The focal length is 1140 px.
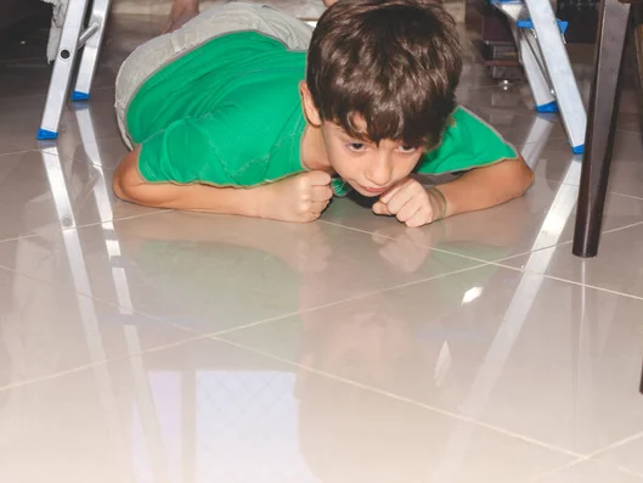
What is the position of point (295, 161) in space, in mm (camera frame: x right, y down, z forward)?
(-36, -114, 1616)

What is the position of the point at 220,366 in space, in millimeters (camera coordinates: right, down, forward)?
(-99, 123, 1113)

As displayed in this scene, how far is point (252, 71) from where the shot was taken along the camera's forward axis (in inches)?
69.1

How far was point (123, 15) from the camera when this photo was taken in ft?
15.3

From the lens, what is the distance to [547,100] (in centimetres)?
250

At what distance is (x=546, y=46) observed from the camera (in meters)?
2.04

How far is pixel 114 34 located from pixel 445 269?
283 centimetres

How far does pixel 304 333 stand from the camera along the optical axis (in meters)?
1.20

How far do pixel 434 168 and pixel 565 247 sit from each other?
25 cm

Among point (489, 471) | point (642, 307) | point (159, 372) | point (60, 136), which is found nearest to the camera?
point (489, 471)

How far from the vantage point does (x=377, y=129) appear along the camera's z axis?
137 centimetres

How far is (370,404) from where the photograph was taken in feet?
3.40

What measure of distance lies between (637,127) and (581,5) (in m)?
0.69

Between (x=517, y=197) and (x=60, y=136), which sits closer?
(x=517, y=197)

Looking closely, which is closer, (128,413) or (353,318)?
(128,413)

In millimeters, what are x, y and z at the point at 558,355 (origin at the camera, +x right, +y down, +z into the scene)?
(240, 116, 1154)

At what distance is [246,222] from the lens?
1.63 metres

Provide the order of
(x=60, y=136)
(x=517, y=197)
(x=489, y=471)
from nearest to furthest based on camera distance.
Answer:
(x=489, y=471), (x=517, y=197), (x=60, y=136)

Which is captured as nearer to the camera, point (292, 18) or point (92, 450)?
point (92, 450)

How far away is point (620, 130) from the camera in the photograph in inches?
90.8

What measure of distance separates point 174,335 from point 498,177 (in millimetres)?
710

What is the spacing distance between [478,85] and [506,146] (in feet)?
3.96

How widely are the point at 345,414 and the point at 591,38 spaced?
2.16 m
